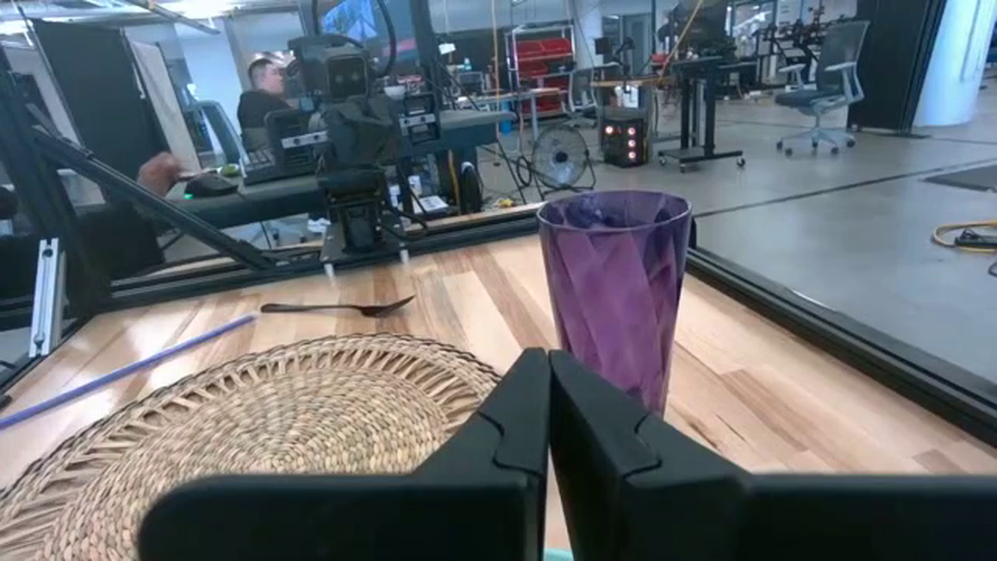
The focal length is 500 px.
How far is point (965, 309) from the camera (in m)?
2.152
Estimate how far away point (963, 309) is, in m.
2.154
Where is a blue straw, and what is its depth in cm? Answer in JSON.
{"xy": [36, 410], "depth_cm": 45.8}
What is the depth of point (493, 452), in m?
0.062
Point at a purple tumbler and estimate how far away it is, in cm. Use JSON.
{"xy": [614, 232], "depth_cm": 26.2}
